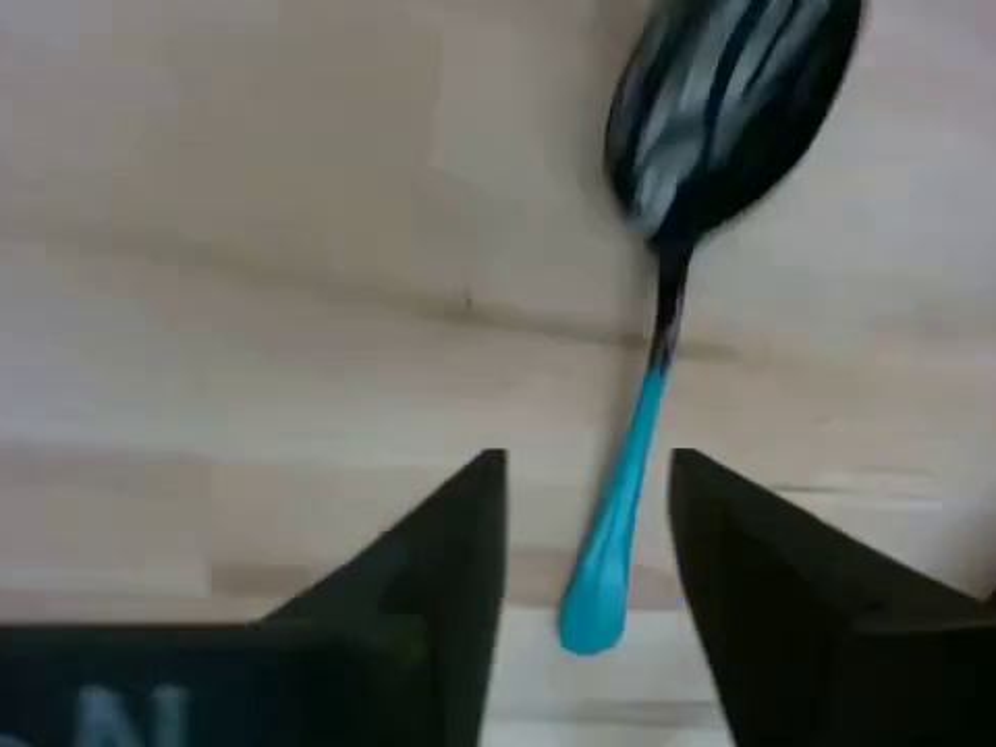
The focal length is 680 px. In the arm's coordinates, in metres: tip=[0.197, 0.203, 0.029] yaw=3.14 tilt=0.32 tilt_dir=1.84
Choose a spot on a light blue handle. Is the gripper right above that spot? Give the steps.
Light blue handle: at (596, 594)
Spot straight below the gripper: (578, 356)
Offset right in the image ≈ 0.005 m
Offset up in the image ≈ -0.067 m
Image right, in the arm's axes = (cos(yaw), sin(yaw)) = (cos(3.14), sin(3.14)) = (-1.000, 0.002)
Image up, in the arm's axes = (-sin(yaw), cos(yaw)) = (-0.002, -1.000)
Move = offset right · image right + offset up · image up = 0.005 · (-1.000, 0.002) + (-0.067) · (-0.002, -1.000) = (-0.005, 0.067) m
New position = tip + move = (0.197, 0.203) + (-0.005, 0.067) = (0.192, 0.270) m
Distance to move = √((-0.005)² + 0.067²) = 0.067 m
Lined up (within 0.02 m)? 0.067 ≥ 0.02, so no
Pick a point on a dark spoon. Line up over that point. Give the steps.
Dark spoon: at (739, 61)
Spot straight below the gripper: (578, 356)
Offset right in the image ≈ 0.018 m
Offset up in the image ≈ 0.059 m
Image right, in the arm's axes = (cos(yaw), sin(yaw)) = (cos(3.14), sin(3.14)) = (-1.000, 0.002)
Image up, in the arm's axes = (-sin(yaw), cos(yaw)) = (-0.002, -1.000)
Move = offset right · image right + offset up · image up = 0.018 · (-1.000, 0.002) + 0.059 · (-0.002, -1.000) = (-0.018, -0.059) m
New position = tip + move = (0.197, 0.203) + (-0.018, -0.059) = (0.179, 0.144) m
Distance to move = √((-0.018)² + (-0.059)²) = 0.062 m
Lined up to begin with (within 0.02 m)? 0.062 ≥ 0.02, so no
